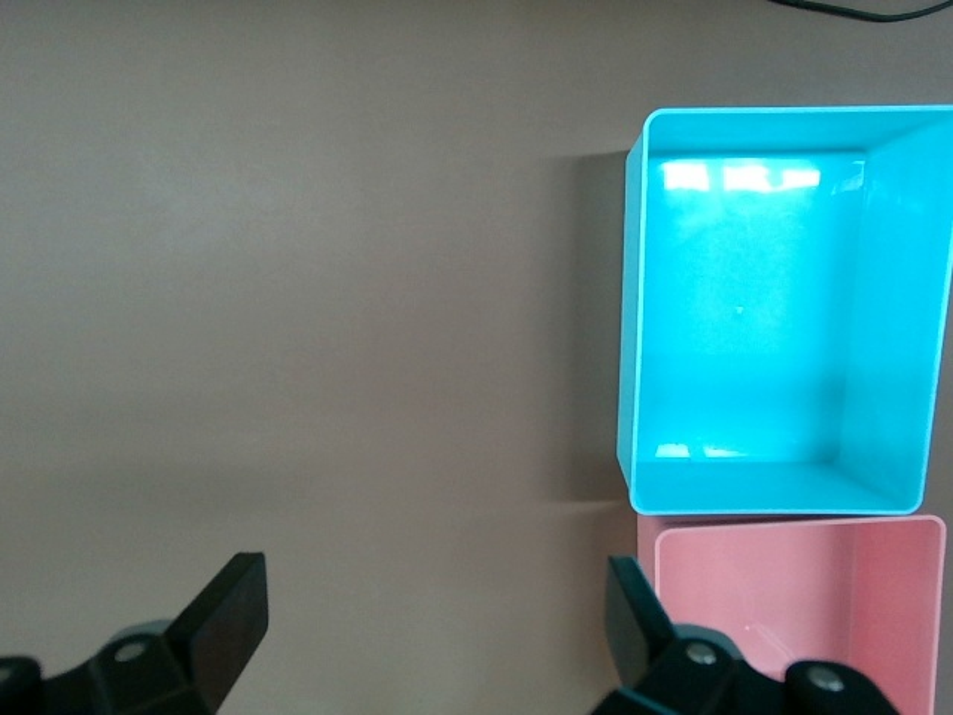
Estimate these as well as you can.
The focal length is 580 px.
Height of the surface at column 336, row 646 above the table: 0.0 in
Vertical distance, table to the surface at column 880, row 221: 0.7 in
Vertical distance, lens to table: 21.4 in
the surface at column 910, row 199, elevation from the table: 2.1 in
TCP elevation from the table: 15.4 in
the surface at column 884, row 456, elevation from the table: 2.2 in
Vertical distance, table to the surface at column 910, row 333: 2.8 in
